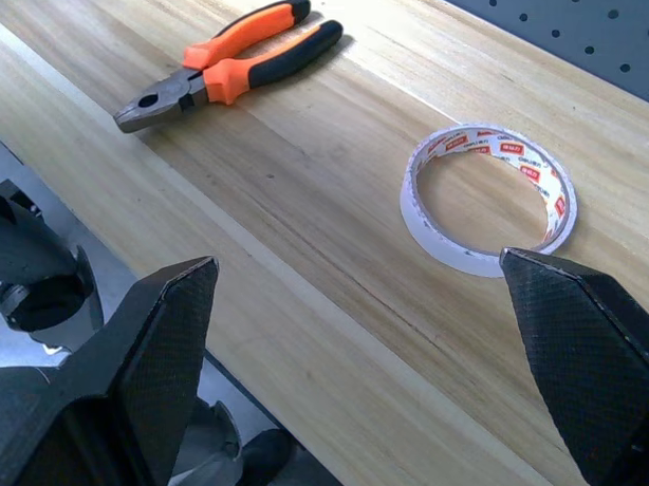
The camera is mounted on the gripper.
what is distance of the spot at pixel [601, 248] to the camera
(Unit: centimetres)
22.0

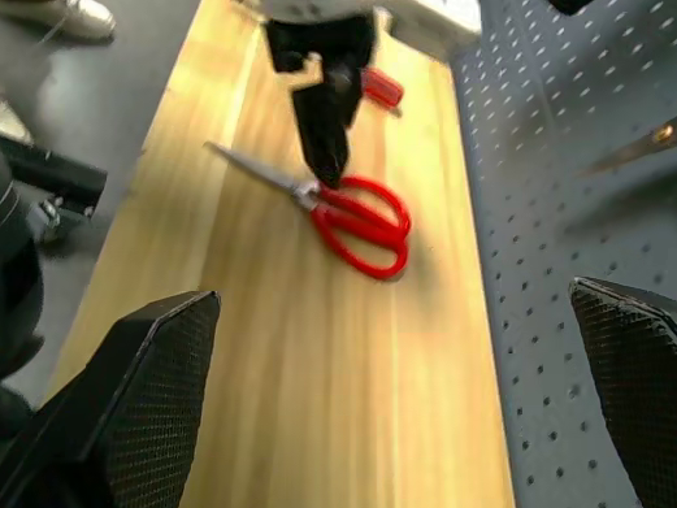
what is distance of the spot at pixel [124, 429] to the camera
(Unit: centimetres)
6.2

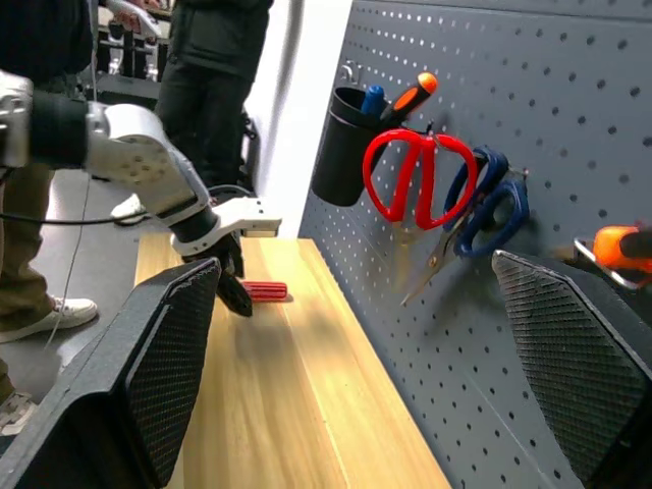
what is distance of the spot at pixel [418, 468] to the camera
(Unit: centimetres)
37.8

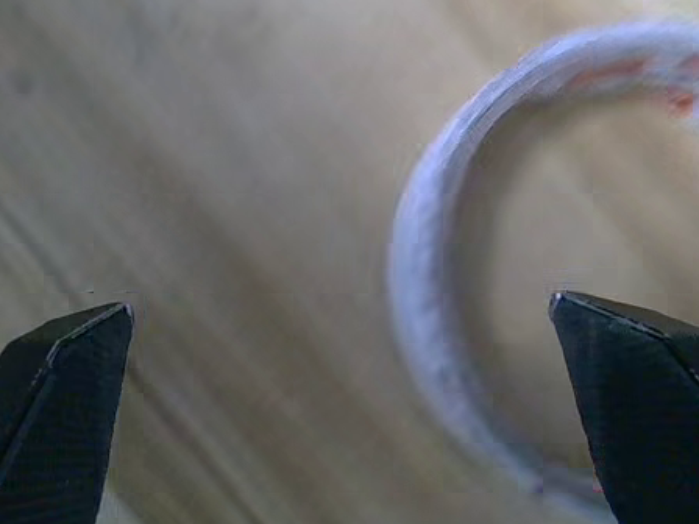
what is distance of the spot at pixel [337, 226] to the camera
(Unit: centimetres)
11.7

